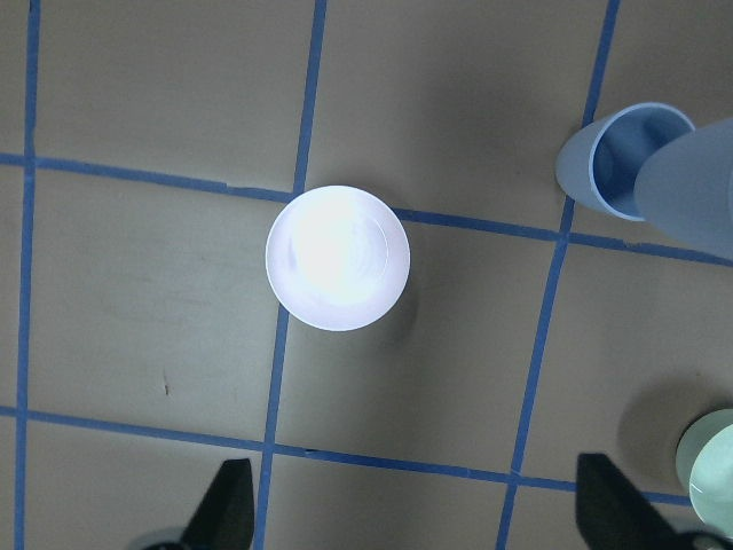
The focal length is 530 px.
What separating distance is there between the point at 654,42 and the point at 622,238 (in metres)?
0.171

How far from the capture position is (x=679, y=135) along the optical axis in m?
0.390

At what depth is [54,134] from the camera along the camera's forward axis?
461 mm

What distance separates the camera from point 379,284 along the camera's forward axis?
18.52 inches

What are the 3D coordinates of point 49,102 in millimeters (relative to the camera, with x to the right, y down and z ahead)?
(-279, -149, 458)

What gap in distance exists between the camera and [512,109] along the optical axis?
462 mm

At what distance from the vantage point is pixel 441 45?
0.456 metres

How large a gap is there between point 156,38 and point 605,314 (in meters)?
0.465

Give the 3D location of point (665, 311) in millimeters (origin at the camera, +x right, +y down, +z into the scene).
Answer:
(269, 34, 484)

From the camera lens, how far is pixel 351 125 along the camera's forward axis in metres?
0.463

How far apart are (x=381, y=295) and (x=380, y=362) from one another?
64mm

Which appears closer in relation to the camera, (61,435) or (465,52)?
(465,52)

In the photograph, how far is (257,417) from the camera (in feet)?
1.608

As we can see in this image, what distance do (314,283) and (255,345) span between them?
0.258ft

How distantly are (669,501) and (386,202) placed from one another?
392mm

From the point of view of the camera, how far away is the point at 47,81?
456mm

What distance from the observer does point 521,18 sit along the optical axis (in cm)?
45.4

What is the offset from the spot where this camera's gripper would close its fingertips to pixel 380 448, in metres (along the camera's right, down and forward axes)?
(-0.003, 0.104, 0.334)

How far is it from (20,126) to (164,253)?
165mm

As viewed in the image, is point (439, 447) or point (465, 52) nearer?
point (465, 52)

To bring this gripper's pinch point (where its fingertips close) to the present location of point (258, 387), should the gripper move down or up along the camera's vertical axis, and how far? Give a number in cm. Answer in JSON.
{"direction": "down", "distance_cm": 4.6}

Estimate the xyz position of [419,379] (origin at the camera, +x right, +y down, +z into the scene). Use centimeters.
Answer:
(4.4, 9.7, 48.8)

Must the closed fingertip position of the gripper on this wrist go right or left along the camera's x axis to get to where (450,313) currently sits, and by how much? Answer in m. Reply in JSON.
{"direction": "right", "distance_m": 0.060}

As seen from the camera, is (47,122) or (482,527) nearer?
(47,122)

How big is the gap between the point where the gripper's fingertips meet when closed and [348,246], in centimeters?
31.9
